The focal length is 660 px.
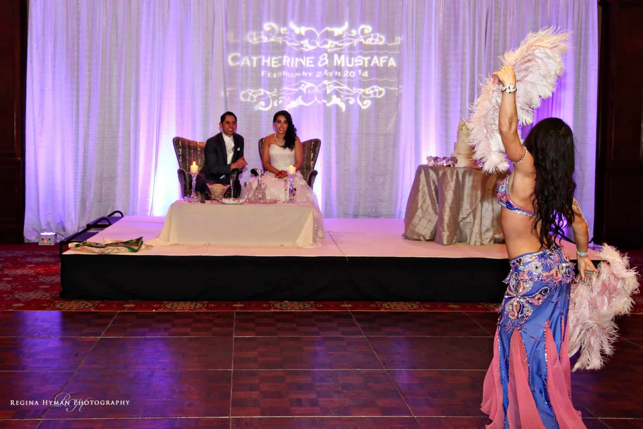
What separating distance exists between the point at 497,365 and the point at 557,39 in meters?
1.30

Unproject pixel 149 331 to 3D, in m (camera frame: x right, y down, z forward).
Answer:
(-1.05, 0.72, 4.04)

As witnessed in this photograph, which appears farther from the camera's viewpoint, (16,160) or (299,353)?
(16,160)

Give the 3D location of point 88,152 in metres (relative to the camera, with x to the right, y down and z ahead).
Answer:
(-2.76, -0.73, 7.81)

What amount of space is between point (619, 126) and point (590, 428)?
19.8 feet

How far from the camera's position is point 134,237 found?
18.4 feet

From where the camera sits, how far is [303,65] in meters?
7.95

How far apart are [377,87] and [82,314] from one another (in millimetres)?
4871

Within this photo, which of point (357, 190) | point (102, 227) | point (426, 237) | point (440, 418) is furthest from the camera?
point (357, 190)

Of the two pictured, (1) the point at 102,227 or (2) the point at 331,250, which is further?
(1) the point at 102,227

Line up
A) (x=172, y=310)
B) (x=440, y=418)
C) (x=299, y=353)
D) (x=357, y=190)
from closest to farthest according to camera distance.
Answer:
(x=440, y=418) < (x=299, y=353) < (x=172, y=310) < (x=357, y=190)

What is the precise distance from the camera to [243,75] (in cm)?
794

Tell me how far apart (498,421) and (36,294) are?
3.66m

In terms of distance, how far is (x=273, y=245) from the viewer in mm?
5324

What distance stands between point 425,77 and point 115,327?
541cm

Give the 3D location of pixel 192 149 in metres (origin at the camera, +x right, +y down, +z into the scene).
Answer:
(-1.43, -0.72, 7.28)

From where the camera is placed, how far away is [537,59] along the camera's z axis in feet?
8.46

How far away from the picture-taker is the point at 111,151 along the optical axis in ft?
25.8

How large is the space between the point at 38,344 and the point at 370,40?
221 inches

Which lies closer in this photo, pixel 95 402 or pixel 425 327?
pixel 95 402

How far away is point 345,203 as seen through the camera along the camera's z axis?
8.20m

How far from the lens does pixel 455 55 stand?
26.7 ft

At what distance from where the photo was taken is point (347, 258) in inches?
194
